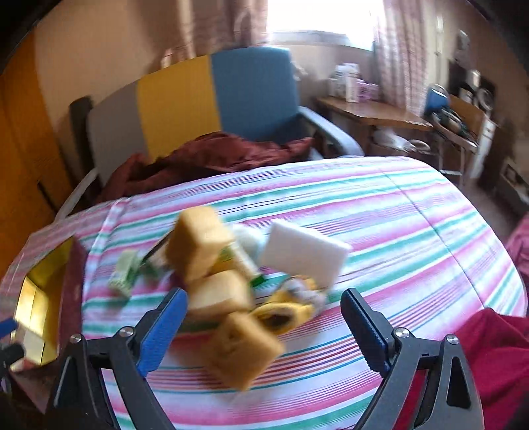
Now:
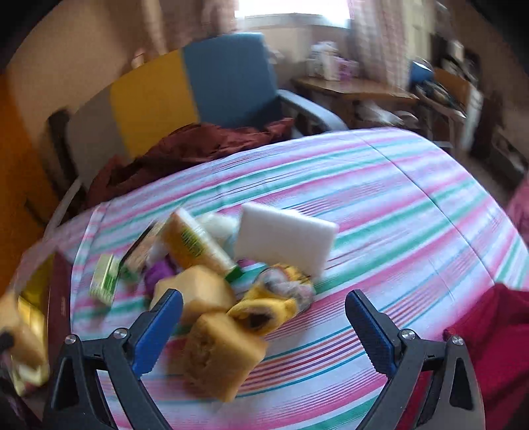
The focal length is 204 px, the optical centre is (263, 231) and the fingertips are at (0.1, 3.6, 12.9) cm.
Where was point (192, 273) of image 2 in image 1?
[225, 276]
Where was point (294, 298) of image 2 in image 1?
[311, 305]
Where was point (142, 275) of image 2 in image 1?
[166, 272]
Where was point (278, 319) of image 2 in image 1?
[296, 321]
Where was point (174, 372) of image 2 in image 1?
[193, 364]
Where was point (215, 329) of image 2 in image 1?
[241, 326]
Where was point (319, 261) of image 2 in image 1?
[332, 275]
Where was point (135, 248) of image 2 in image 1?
[160, 247]
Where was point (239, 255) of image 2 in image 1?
[264, 263]
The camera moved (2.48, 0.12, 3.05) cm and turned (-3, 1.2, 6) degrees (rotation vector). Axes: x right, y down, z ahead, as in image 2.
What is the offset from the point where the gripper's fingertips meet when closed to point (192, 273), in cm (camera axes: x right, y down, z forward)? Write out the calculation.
Match in image 1: (225, 276)
Lens distortion: too large to triangulate
Estimated depth ≈ 16.7 cm
Right of the camera ≈ -6.2 cm
Down from the camera ≈ 3.6 cm
Offset = (right, down, depth) - fingertips = (-6.2, 3.6, 16.7) - (0.1, 3.6, 12.9) = (-6.3, 0.0, 3.8) cm
Between the fingers? no
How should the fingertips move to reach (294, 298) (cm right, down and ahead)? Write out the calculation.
Match in image 1: (311, 305)
Lens distortion: too large to triangulate
Estimated depth ≈ 15.8 cm
Right of the camera ≈ 2.5 cm
Down from the camera ≈ 5.4 cm
Offset = (right, down, depth) - fingertips = (2.5, 5.4, 15.8) - (0.1, 3.6, 12.9) = (2.4, 1.8, 2.9) cm
Between the fingers? no
